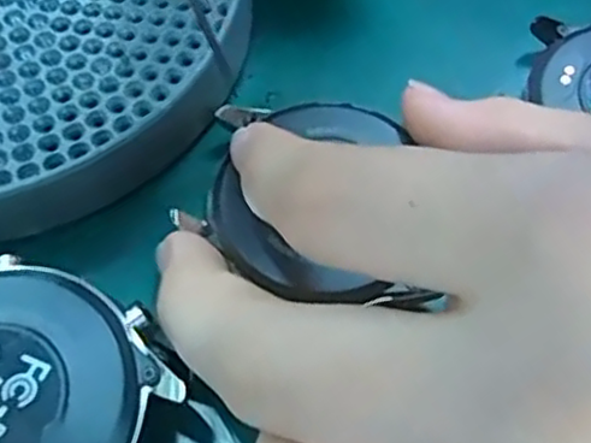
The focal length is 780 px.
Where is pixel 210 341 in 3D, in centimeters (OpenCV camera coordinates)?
(-1.2, 1.7, 11.6)

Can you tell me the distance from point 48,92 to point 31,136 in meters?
0.011

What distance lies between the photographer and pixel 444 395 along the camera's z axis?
0.095 m

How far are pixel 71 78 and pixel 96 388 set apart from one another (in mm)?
71

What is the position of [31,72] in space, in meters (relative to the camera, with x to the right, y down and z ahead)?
(-0.055, -0.032, 0.172)

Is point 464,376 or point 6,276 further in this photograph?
point 6,276

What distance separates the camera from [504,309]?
0.293ft

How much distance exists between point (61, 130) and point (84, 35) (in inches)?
0.97

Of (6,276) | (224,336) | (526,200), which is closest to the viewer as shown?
(526,200)

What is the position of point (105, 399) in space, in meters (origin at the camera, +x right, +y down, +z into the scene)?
(-0.029, 0.027, 0.130)

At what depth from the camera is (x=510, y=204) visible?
0.092 metres

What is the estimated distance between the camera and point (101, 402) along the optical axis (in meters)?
0.130

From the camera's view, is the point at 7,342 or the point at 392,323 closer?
the point at 392,323

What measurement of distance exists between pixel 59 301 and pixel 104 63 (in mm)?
60

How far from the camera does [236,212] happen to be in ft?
0.512

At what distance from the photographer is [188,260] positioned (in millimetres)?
139

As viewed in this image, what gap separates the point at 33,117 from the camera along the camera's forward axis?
0.167 m

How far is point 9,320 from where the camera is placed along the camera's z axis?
0.440ft

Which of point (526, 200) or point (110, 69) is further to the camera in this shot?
point (110, 69)

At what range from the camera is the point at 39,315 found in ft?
0.441

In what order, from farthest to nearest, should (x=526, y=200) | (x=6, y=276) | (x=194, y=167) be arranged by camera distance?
(x=194, y=167) > (x=6, y=276) > (x=526, y=200)
